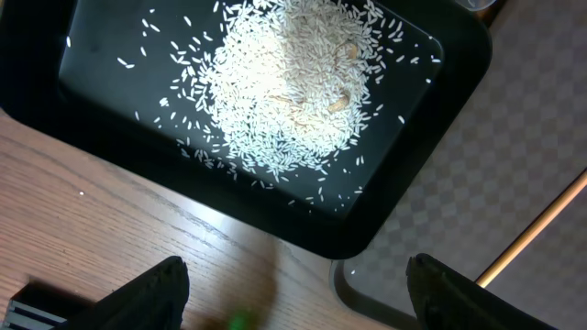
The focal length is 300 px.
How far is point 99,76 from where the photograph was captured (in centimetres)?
21.8

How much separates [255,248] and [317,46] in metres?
0.178

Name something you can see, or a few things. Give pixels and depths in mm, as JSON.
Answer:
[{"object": "rice grains", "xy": [293, 83], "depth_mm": 219}, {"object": "black tray", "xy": [409, 158], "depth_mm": 224}]

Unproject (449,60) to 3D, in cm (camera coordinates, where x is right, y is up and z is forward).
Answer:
(11.2, 7.6, 21.4)

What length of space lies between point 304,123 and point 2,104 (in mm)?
197

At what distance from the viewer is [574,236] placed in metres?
0.267

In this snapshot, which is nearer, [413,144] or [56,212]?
[413,144]

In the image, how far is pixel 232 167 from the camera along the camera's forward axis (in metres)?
0.242

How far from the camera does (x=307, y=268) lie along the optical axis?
27.7 cm

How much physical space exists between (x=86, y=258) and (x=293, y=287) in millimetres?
192

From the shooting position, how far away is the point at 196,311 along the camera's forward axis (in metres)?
0.291

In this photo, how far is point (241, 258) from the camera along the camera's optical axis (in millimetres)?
272

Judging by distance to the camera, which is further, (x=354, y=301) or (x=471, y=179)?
(x=354, y=301)

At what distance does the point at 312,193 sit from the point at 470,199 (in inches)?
5.38

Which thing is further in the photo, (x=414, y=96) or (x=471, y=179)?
(x=471, y=179)

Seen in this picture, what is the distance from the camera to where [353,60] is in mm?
216

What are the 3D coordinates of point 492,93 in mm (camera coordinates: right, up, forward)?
(150, 56, 226)

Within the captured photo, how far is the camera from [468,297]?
0.066 meters
